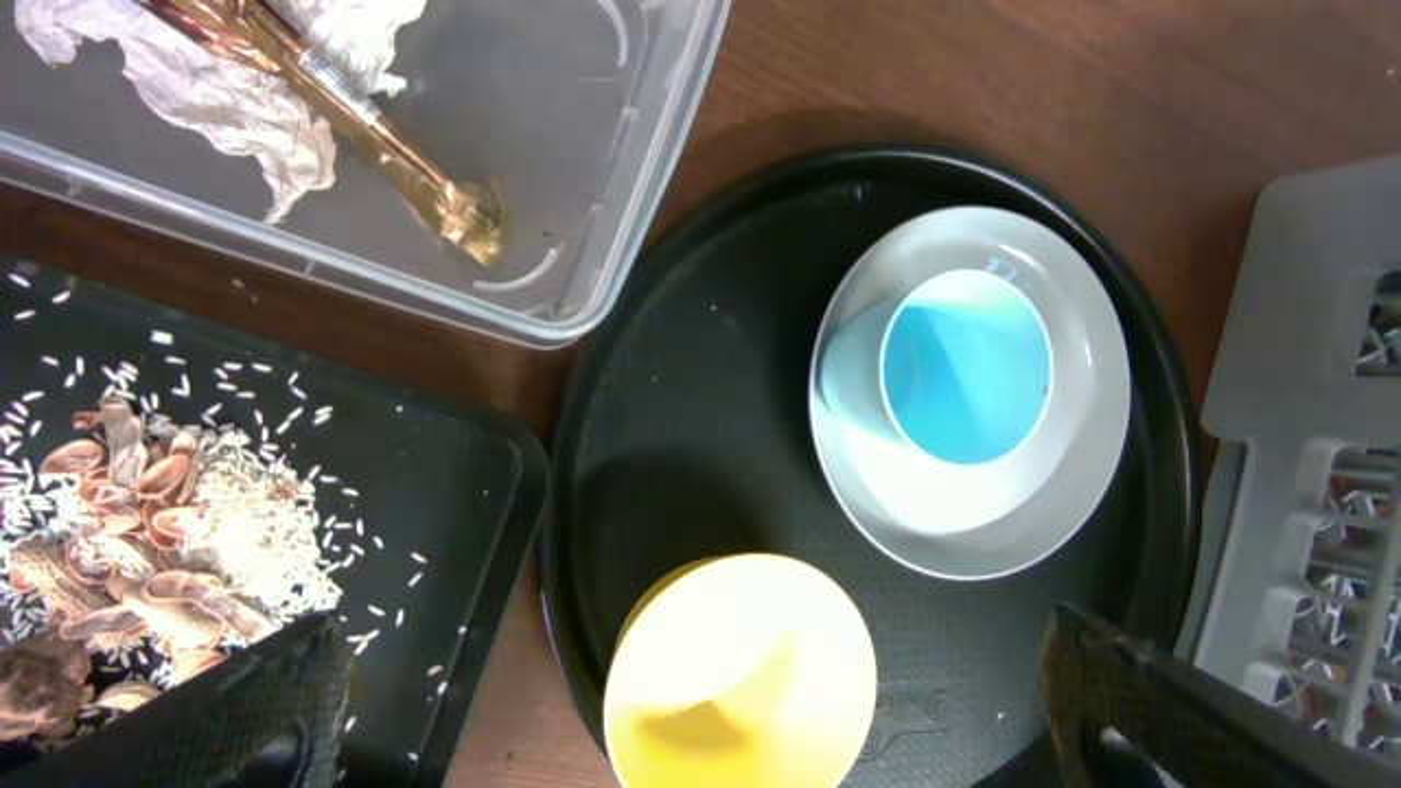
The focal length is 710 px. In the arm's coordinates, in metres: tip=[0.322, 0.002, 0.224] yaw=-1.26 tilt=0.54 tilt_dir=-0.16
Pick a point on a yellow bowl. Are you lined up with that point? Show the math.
Yellow bowl: pixel (740, 677)
Going straight down, the gripper lands at: (563, 478)
Error right in the picture ~ 0.085 m
Error up in the picture ~ -0.098 m
Picture right, in the arm's axes = (cos(yaw), sin(yaw)) = (cos(-1.26), sin(-1.26)) = (0.306, -0.952)
Picture up, in the arm's axes = (-sin(yaw), cos(yaw)) = (0.952, 0.306)
Move = error right * picture right + error up * picture up = 0.085 * (0.306, -0.952) + (-0.098) * (0.952, 0.306) = (-0.067, -0.111) m
Target = tip + move = (0.322, 0.002) + (-0.067, -0.111) = (0.255, -0.109) m
Length of the move = sqrt((-0.067)**2 + (-0.111)**2) = 0.130 m
Lined up (within 0.02 m)? 0.130 >= 0.02, so no
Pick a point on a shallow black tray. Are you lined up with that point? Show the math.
Shallow black tray: pixel (688, 473)
Going straight down, the gripper lands at: (563, 478)
Error right in the picture ~ 0.059 m
Error up in the picture ~ 0.001 m
Picture right, in the arm's axes = (cos(yaw), sin(yaw)) = (cos(-1.26), sin(-1.26)) = (0.306, -0.952)
Picture up, in the arm's axes = (-sin(yaw), cos(yaw)) = (0.952, 0.306)
Move = error right * picture right + error up * picture up = 0.059 * (0.306, -0.952) + 0.001 * (0.952, 0.306) = (0.019, -0.056) m
Target = tip + move = (0.322, 0.002) + (0.019, -0.056) = (0.341, -0.054) m
Length of the move = sqrt(0.019**2 + (-0.056)**2) = 0.059 m
Lined up (within 0.02 m)? 0.059 >= 0.02, so no
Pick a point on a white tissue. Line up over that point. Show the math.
White tissue: pixel (222, 99)
Going straight down, the gripper lands at: (563, 478)
Error right in the picture ~ -0.134 m
Error up in the picture ~ 0.149 m
Picture right, in the arm's axes = (cos(yaw), sin(yaw)) = (cos(-1.26), sin(-1.26)) = (0.306, -0.952)
Picture up, in the arm's axes = (-sin(yaw), cos(yaw)) = (0.952, 0.306)
Move = error right * picture right + error up * picture up = -0.134 * (0.306, -0.952) + 0.149 * (0.952, 0.306) = (0.101, 0.173) m
Target = tip + move = (0.322, 0.002) + (0.101, 0.173) = (0.423, 0.175) m
Length of the move = sqrt(0.101**2 + 0.173**2) = 0.200 m
Already lined up (within 0.02 m)? 0.200 >= 0.02, so no
